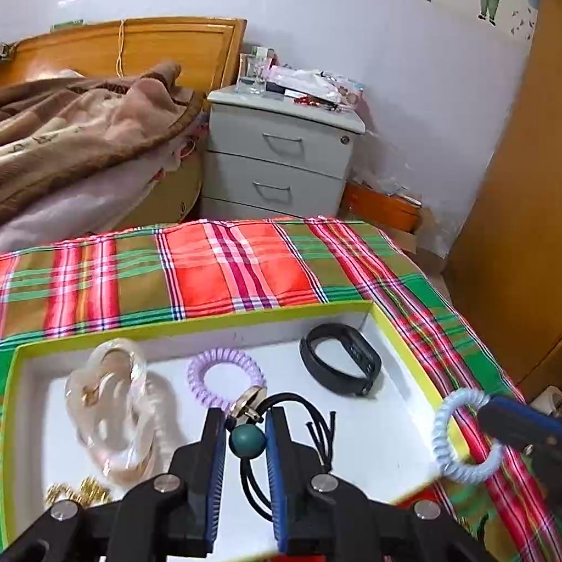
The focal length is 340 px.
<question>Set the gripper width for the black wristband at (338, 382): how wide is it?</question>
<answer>Width-wise, the black wristband at (338, 382) comes in at 6.6 centimeters.</answer>
